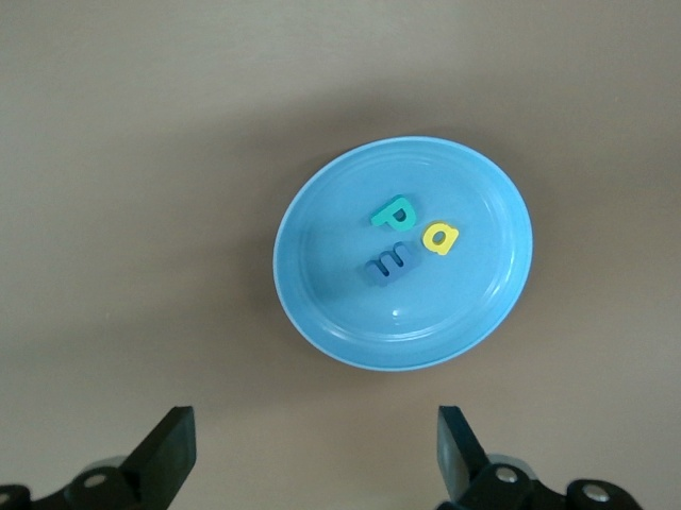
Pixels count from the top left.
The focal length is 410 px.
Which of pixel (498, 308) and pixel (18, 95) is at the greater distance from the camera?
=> pixel (498, 308)
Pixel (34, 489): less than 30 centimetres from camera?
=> no
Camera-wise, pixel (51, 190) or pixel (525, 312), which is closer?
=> pixel (51, 190)
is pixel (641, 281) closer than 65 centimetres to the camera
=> yes
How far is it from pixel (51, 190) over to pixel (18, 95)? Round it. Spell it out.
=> six centimetres
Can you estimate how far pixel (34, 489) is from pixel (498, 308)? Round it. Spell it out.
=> forty-nine centimetres
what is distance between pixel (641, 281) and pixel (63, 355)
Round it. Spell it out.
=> fifty-one centimetres
